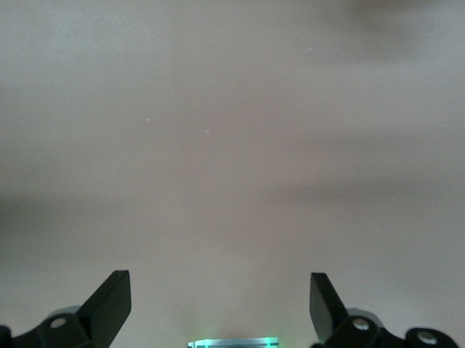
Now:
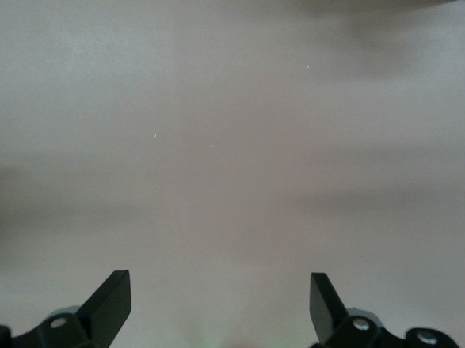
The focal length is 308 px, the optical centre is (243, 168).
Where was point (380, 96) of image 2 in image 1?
[382, 80]
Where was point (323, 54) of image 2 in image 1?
[325, 36]
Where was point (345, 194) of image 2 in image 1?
[344, 181]
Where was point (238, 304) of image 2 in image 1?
[234, 293]
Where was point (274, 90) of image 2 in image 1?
[274, 73]
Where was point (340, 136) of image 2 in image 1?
[340, 122]
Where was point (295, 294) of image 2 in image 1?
[291, 282]
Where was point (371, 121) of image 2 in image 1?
[372, 107]
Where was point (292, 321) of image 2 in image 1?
[288, 309]
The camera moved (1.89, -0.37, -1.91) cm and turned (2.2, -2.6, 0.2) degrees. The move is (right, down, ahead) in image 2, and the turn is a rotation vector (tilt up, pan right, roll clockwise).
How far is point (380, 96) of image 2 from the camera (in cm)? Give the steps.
Same point in image 1: (382, 80)
Lens distortion: small
Corrected for the turn = (382, 80) rotated by (-2.2, 2.6, -0.2) degrees = (397, 90)
Shift in x = 397 - 380 = 17 px
Pixels from centre = 397 - 243 = 154 px
Depth = (focal length * move right - pixels from centre * move ahead) / shift = (308 * 1.89 - 154 * (-1.91)) / 17 = (582.12 - (-294.14)) / 17 = 876.26 / 17 = 51.5 cm
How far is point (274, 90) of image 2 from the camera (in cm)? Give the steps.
Same point in image 1: (274, 73)
Lens distortion: small
Corrected for the turn = (274, 73) rotated by (-2.2, 2.6, -0.2) degrees = (287, 85)
Shift in x = 287 - 274 = 13 px
Pixels from centre = 287 - 243 = 44 px
Depth = (focal length * move right - pixels from centre * move ahead) / shift = (308 * 1.89 - 44 * (-1.91)) / 13 = (582.12 - (-84.04)) / 13 = 666.16 / 13 = 51.2 cm
